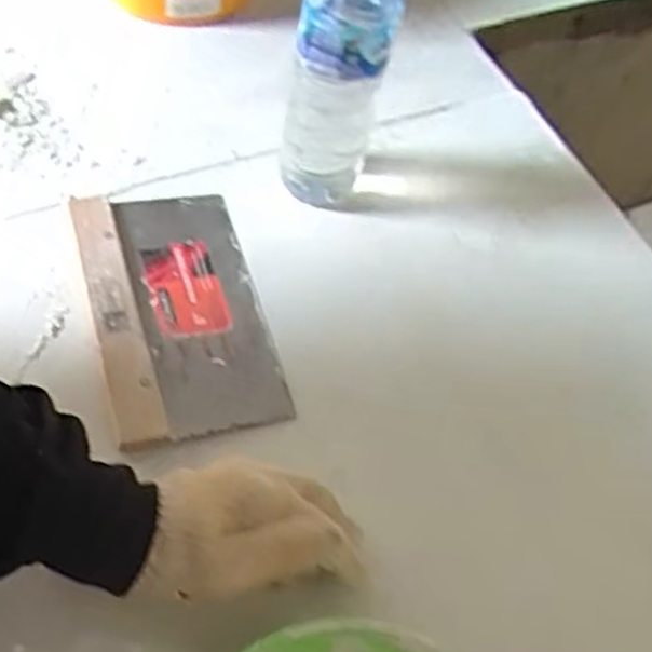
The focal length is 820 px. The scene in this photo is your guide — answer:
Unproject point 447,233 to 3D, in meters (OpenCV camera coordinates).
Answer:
(0.092, -0.070, 0.629)

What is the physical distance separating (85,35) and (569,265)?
1.632ft

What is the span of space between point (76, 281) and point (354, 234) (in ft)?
0.71

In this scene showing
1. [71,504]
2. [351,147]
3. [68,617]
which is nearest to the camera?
[71,504]

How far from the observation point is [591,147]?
3.454ft

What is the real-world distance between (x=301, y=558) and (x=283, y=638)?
4.0cm

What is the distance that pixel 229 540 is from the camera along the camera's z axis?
395 millimetres

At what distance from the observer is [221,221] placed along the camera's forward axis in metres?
0.61

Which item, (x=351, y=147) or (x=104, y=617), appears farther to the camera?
(x=351, y=147)

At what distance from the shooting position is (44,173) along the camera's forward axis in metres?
0.62

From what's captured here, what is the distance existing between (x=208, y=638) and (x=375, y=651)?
0.336 ft

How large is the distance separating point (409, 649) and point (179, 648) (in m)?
0.13

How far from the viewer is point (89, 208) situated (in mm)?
582

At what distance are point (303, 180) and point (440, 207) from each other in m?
0.11

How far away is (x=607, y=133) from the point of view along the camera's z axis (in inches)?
40.36

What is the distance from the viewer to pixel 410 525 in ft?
1.96

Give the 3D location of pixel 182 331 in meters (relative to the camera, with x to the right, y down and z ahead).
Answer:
(-0.096, 0.004, 0.546)

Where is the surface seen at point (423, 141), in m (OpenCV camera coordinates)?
(0.086, -0.163, 0.739)

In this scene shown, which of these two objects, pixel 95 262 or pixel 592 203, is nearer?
pixel 95 262

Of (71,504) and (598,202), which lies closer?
(71,504)

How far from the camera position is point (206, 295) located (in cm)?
56.8

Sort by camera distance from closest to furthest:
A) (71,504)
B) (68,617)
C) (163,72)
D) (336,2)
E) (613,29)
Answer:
(71,504), (68,617), (336,2), (163,72), (613,29)

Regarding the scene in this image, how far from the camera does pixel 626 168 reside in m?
1.10
